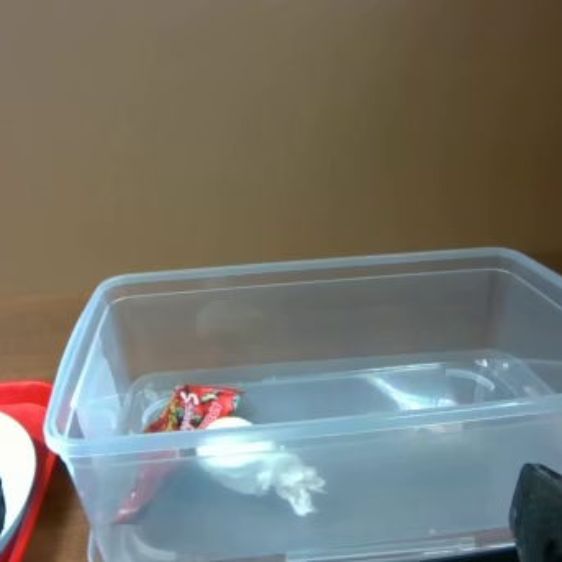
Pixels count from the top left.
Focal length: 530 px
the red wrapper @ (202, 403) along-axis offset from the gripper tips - 0.248 m
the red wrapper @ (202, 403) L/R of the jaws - left
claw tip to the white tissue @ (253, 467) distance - 0.154 m
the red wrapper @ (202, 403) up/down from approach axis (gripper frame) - down 0.164 m
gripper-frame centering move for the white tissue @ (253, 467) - left 0.003 m, down 0.102 m
